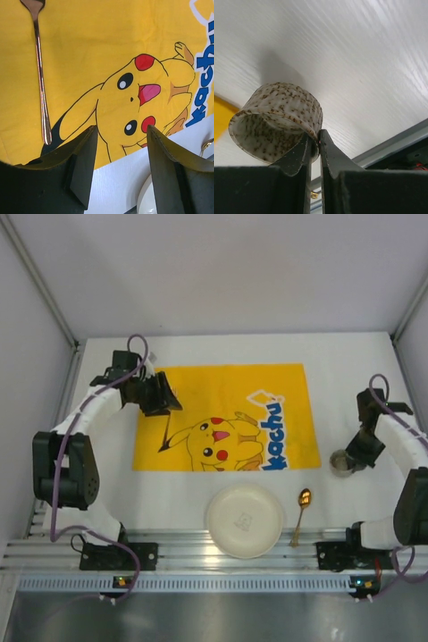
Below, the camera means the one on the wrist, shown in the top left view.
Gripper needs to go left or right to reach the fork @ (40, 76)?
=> The fork @ (40, 76) is positioned to the gripper's left.
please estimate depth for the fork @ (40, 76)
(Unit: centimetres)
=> Measured from the camera, the fork @ (40, 76) is 19.7 cm away.
